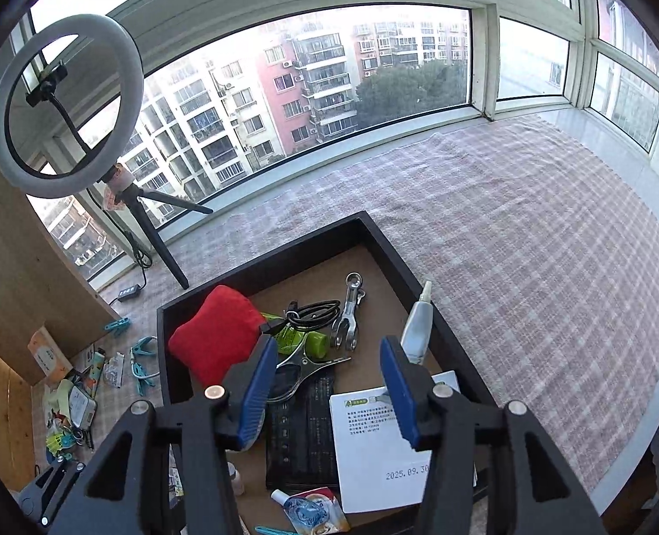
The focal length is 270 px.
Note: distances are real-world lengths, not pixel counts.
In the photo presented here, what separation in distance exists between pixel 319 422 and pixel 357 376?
65mm

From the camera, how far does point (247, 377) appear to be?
85 mm

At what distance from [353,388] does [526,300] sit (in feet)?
0.794

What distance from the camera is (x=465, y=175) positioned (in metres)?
0.417

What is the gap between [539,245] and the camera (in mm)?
308

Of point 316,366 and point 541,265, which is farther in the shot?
point 541,265

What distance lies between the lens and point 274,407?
0.251 meters

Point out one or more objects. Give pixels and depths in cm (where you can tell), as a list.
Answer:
- tray (163,330): 29.8 cm
- cardboard box (20,278)
- black packet (301,438): 22.7 cm
- grey tube (418,325): 23.1 cm

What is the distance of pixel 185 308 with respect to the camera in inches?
12.90

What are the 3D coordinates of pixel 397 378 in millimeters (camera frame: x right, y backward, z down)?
(25, -89, 40)

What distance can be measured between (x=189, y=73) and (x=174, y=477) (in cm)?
59.6

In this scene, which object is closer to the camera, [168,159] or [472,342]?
[472,342]

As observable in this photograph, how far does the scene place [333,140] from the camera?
1.675 ft

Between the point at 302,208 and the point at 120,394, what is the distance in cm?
44.6

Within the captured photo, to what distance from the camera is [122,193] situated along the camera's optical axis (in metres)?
0.283

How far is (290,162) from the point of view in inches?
19.83

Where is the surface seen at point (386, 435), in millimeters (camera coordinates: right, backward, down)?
(50, -196, 146)

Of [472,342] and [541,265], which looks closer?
[472,342]
